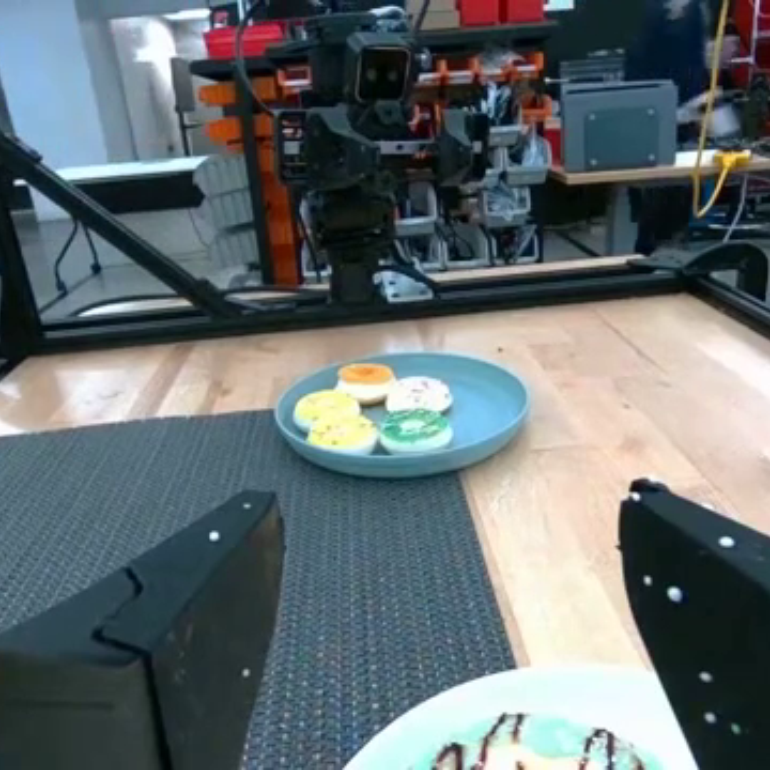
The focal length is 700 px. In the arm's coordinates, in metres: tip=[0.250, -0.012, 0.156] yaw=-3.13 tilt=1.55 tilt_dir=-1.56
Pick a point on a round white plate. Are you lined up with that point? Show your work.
Round white plate: at (602, 696)
Spot straight below the gripper: below the image
Offset right in the image ≈ 0.054 m
Offset up in the image ≈ 0.094 m
Image right, in the arm's axes = (cos(yaw), sin(yaw)) = (cos(-3.13), sin(-3.13)) = (-1.000, -0.012)
Image up, in the arm's axes = (-sin(yaw), cos(yaw)) = (0.012, -1.000)
Move = offset right * image right + offset up * image up = 0.054 * (-1.000, -0.012) + 0.094 * (0.012, -1.000) = (-0.053, -0.095) m
Goal = tip + move = (0.250, -0.012) + (-0.053, -0.095) = (0.197, -0.107) m
Distance to move = sqrt((-0.053)^2 + (-0.095)^2) = 0.109 m
Lined up (within 0.02 m)? 0.109 >= 0.02, so no
